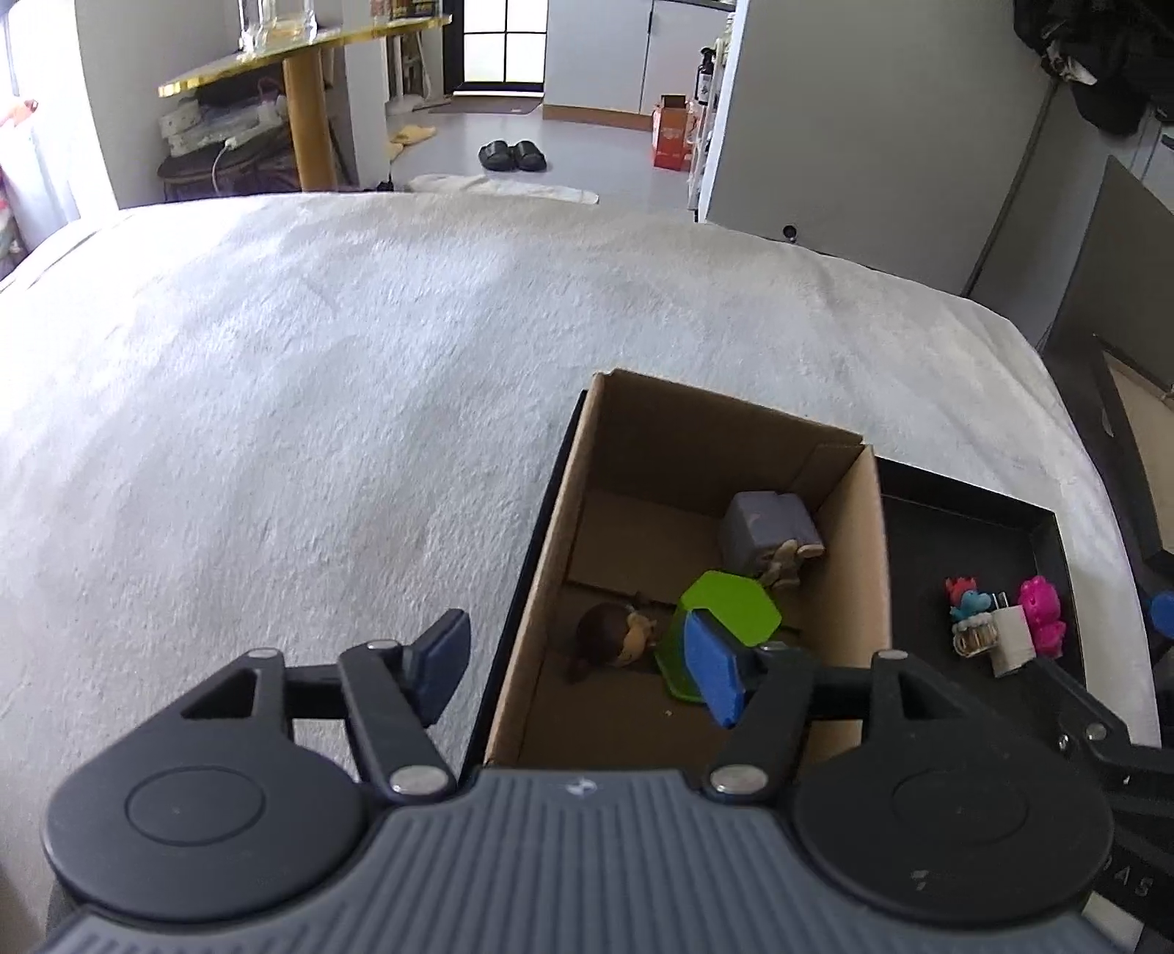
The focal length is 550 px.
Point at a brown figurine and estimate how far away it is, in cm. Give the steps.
Location: (613, 634)
Endpoints: (574, 646), (653, 621)
Apparent span = sqrt((653 - 574)^2 + (646 - 621)^2) = 83 px
Physical span ≈ 4.1 cm
Distance from the camera = focal length * physical span / apparent span = 550 * 4.1 / 83 = 27.2 cm
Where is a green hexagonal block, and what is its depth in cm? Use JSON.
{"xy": [739, 604], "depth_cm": 24.4}
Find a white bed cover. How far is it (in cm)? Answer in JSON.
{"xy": [287, 422], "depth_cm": 36.7}
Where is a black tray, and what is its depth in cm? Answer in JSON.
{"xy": [947, 528], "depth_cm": 34.3}
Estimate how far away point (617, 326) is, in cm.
47.0
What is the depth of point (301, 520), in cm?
31.5
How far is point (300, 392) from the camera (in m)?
0.39
